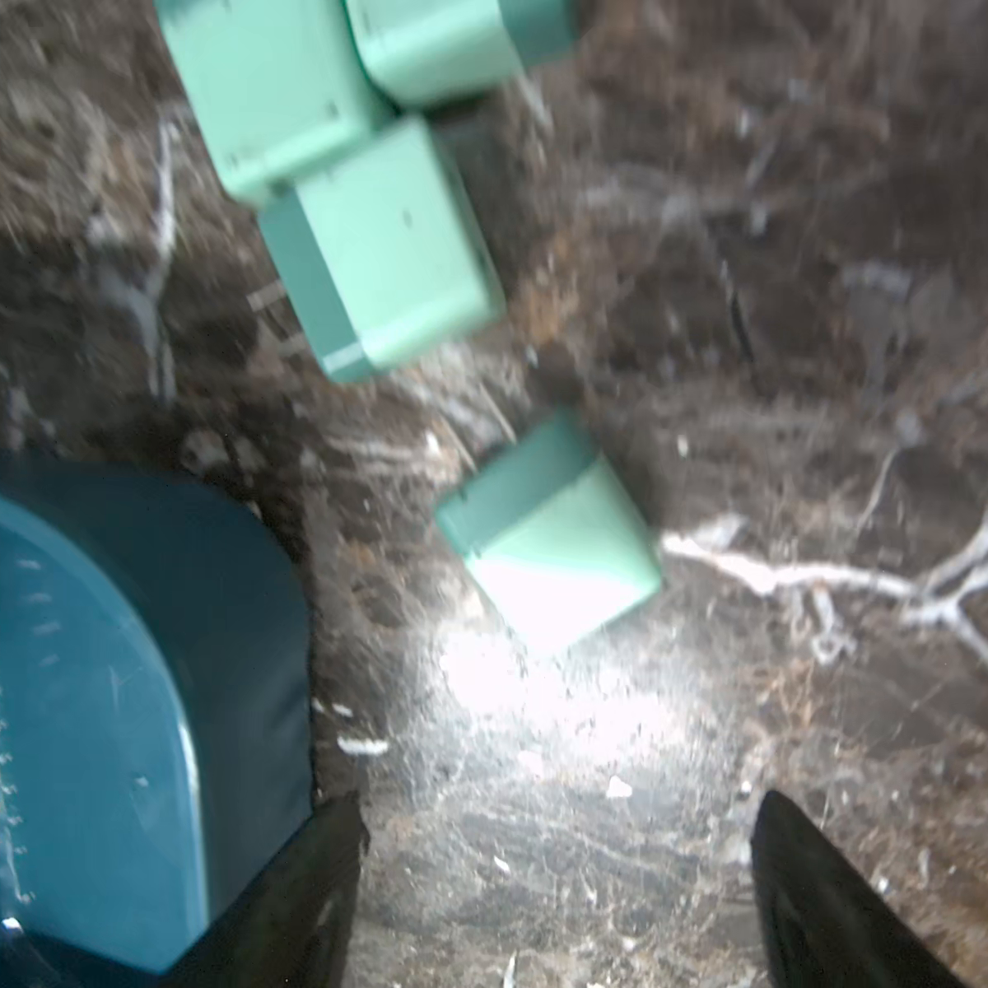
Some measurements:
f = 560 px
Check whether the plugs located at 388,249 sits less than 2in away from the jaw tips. no
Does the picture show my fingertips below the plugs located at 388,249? yes
